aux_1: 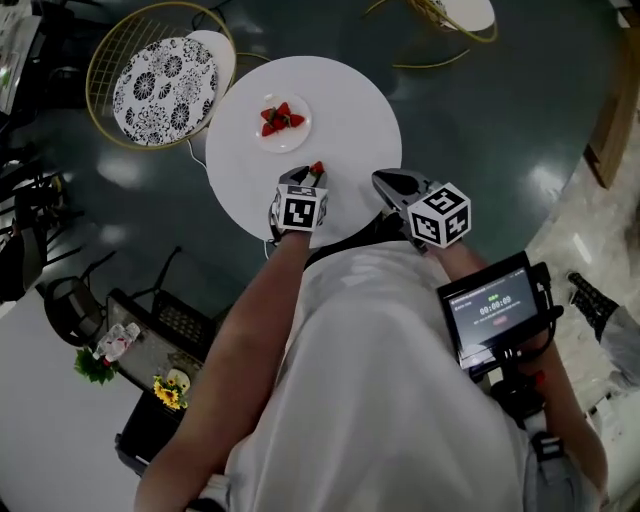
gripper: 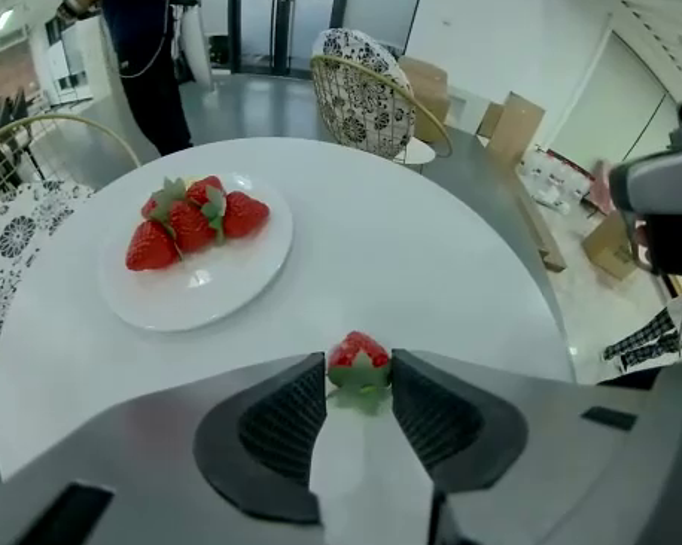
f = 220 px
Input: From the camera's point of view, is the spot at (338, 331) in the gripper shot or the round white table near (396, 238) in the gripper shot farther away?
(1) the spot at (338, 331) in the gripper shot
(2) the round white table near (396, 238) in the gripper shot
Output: 2
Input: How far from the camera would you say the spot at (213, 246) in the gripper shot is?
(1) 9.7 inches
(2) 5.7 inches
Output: 2
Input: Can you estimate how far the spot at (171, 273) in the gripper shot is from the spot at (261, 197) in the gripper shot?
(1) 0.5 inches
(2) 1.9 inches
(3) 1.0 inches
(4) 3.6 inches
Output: 4
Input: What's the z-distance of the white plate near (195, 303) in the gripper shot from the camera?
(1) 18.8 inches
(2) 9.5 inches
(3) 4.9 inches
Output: 3
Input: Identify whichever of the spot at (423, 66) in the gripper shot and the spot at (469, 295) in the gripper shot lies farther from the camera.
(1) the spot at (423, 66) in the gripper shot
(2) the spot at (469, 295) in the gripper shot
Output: 1
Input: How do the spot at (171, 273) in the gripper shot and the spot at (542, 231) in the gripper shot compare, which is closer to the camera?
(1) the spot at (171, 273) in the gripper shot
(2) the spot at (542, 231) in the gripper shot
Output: 1
